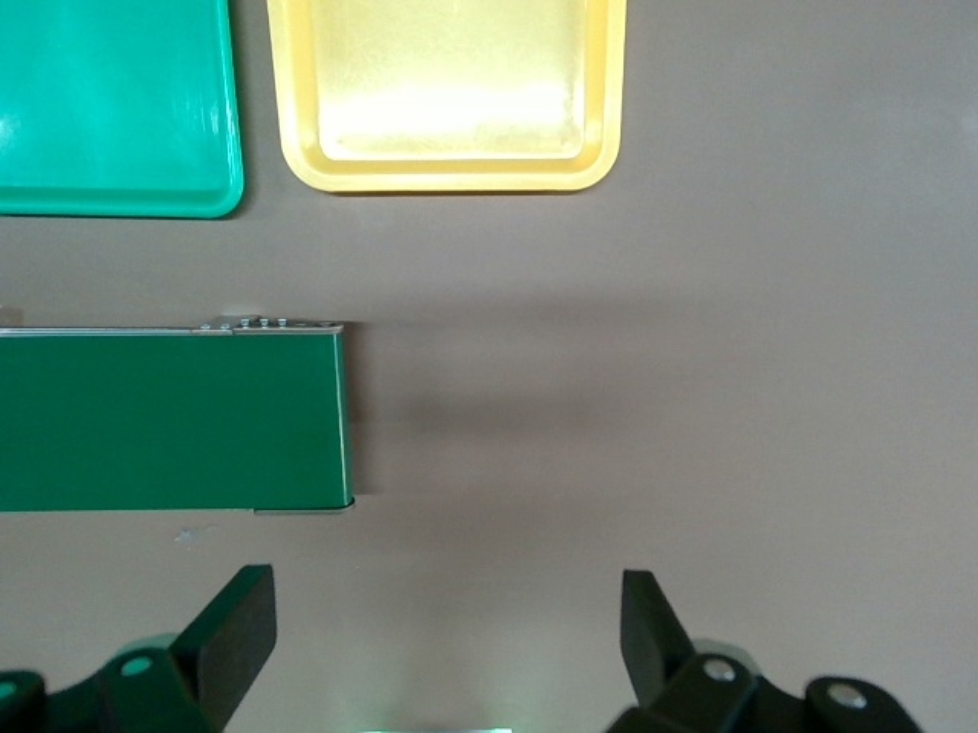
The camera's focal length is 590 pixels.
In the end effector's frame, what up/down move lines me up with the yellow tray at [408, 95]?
0.243 m up
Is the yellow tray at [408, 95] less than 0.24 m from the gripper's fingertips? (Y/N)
N
